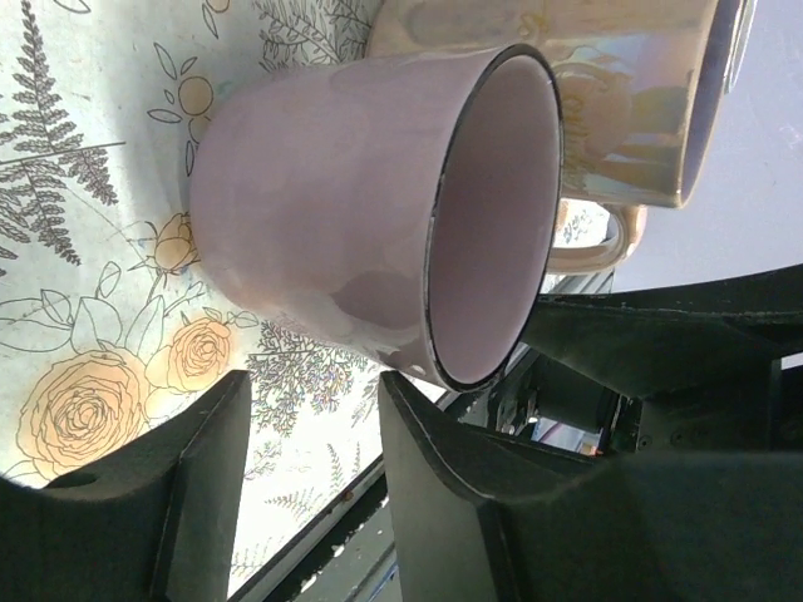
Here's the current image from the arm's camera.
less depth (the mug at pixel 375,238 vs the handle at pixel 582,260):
the mug
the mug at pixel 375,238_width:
7.6 centimeters
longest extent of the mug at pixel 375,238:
11.2 centimeters
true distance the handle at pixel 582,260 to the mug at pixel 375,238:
16.2 centimeters
